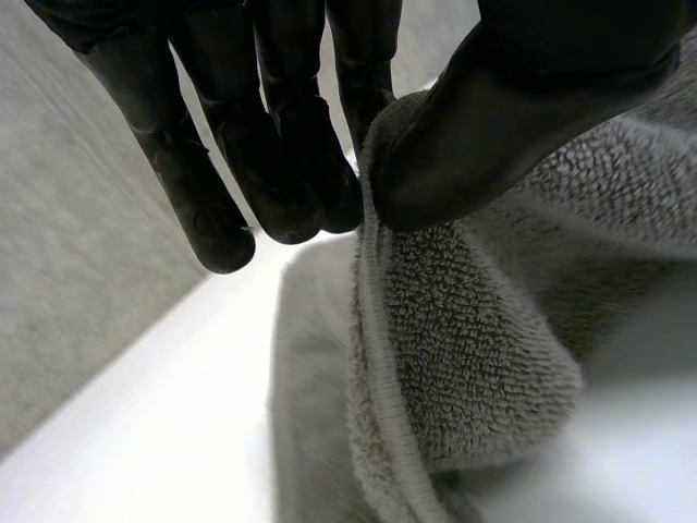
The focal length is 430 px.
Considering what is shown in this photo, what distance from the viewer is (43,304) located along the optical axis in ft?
1.739

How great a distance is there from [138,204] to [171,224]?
0.170 feet

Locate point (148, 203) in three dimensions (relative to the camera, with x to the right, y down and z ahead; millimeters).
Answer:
(-284, -88, 602)

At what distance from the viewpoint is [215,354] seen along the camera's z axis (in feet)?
1.451

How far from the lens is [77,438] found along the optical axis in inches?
17.61

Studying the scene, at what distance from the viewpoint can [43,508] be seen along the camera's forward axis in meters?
0.372

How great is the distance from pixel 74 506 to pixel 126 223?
0.357 m

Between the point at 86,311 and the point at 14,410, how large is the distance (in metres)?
0.138

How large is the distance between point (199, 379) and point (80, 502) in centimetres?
13.2

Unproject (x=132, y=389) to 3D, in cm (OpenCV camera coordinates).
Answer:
(-24.3, 13.9, 47.5)

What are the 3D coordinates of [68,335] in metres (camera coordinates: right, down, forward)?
(-0.363, 0.090, 0.547)

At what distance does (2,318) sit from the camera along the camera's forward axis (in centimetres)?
50.6

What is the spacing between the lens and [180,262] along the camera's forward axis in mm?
631

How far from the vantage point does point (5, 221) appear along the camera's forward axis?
1.657 ft

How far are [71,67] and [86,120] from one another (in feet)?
0.217

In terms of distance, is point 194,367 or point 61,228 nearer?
point 194,367

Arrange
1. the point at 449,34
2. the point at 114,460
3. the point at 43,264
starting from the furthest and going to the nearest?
the point at 449,34 > the point at 43,264 > the point at 114,460

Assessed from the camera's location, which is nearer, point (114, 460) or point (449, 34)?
point (114, 460)

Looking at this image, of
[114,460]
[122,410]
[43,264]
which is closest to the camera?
[114,460]

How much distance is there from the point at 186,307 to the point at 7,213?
236mm

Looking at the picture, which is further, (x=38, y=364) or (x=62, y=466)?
(x=38, y=364)

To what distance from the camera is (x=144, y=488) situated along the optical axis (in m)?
0.323

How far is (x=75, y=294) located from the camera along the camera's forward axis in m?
0.551
